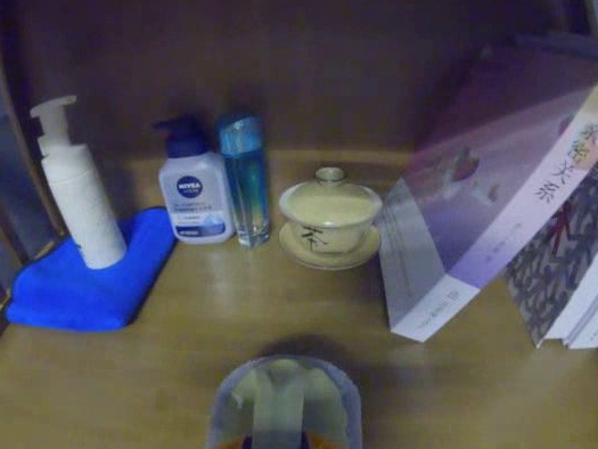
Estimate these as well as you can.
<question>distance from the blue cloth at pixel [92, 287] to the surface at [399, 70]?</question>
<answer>About 30.8 centimetres.</answer>
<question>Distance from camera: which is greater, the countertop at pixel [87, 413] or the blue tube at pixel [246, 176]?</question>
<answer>Looks like the blue tube.</answer>
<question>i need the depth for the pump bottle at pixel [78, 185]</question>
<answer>Depth: 26.8 centimetres.</answer>
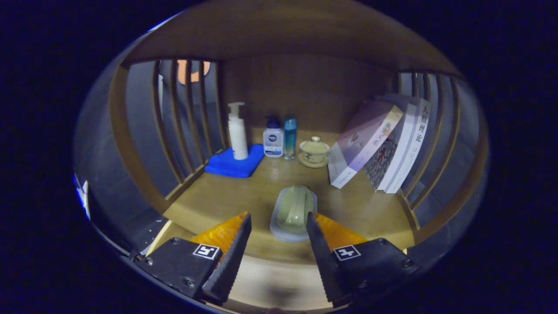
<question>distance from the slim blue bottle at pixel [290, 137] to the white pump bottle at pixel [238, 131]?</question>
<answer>About 14.3 centimetres.</answer>
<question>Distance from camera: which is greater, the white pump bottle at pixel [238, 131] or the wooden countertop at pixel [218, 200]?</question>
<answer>Looks like the white pump bottle.</answer>
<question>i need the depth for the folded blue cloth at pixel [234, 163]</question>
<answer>Depth: 35.0 centimetres.</answer>
